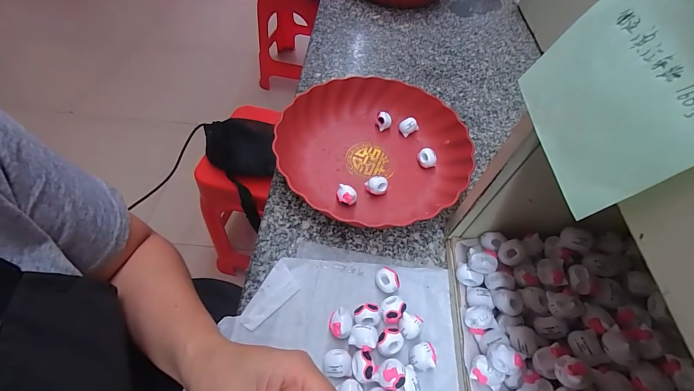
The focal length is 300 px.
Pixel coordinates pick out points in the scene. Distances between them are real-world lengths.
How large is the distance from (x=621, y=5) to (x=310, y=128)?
0.345 metres

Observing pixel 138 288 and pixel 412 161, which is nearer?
pixel 138 288

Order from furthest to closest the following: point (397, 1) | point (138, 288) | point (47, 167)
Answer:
point (397, 1) > point (138, 288) > point (47, 167)

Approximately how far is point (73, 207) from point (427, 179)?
1.187 feet

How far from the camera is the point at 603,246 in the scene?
0.911 ft

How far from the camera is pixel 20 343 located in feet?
0.537

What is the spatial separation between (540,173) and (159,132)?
173.0cm

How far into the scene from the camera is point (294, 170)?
39.2cm

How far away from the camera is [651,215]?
115 mm

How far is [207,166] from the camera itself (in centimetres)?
71.1

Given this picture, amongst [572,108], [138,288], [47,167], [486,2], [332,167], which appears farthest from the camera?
[486,2]

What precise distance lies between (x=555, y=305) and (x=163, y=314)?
31.7 centimetres

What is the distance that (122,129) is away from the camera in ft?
5.025

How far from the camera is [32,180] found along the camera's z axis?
19.3 centimetres

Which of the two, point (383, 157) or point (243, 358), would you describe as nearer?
point (243, 358)

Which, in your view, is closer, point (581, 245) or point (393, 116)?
point (581, 245)

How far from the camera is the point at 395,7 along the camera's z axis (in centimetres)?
68.6

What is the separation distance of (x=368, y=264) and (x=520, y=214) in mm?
157

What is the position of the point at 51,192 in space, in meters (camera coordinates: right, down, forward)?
(-0.202, -0.002, 0.206)

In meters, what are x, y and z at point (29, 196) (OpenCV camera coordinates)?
(-0.201, 0.000, 0.191)

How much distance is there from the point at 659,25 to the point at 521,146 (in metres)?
0.099

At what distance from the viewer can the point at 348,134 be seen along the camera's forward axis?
0.454 meters

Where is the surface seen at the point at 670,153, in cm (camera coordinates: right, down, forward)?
(11.5, -1.5, 10.8)
